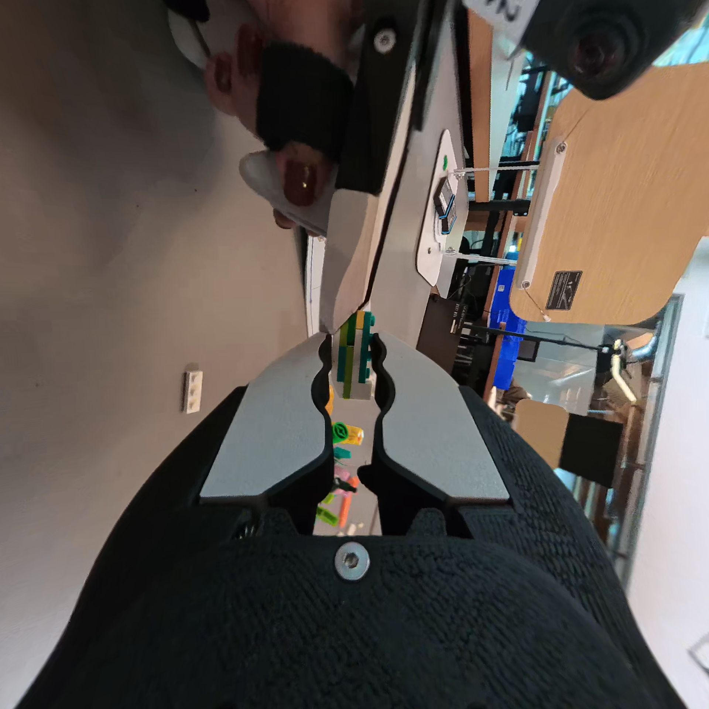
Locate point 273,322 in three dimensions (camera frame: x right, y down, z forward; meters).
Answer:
(-0.061, -0.024, 0.222)

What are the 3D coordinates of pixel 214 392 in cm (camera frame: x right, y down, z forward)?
(-8.9, 2.4, 18.9)

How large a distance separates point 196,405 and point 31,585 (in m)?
0.09

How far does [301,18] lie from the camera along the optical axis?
0.09 m

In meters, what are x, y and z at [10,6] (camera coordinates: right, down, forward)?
(-0.105, -0.106, 0.090)

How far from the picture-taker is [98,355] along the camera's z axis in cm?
13.0

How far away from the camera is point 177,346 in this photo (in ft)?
0.53

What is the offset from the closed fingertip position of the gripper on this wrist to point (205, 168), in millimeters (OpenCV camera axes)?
(-76, -88, 9)

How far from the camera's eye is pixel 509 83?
0.65 metres

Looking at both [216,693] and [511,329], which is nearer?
[216,693]

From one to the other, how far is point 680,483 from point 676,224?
3.92 m

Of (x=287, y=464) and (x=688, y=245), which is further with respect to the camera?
(x=688, y=245)

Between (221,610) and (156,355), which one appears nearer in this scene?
(221,610)

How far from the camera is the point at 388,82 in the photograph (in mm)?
82

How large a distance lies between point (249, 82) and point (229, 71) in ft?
0.05

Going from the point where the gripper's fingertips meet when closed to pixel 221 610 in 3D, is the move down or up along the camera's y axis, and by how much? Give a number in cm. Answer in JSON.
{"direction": "down", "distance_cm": 4.6}

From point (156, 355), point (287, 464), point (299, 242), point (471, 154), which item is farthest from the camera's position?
point (471, 154)

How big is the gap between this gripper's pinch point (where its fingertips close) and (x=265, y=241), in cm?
10.5

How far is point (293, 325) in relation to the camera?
24.4cm

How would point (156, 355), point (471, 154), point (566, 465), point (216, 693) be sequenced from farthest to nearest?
point (566, 465) > point (471, 154) > point (156, 355) > point (216, 693)

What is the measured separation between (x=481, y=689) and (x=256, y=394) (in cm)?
7.7

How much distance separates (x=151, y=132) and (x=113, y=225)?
0.04m

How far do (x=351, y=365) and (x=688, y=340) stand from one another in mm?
4476

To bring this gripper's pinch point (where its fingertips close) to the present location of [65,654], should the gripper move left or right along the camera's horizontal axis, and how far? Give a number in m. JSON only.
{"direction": "left", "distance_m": 0.041}

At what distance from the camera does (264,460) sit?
0.07 meters

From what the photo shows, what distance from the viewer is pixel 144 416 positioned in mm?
153

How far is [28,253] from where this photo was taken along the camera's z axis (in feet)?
0.34
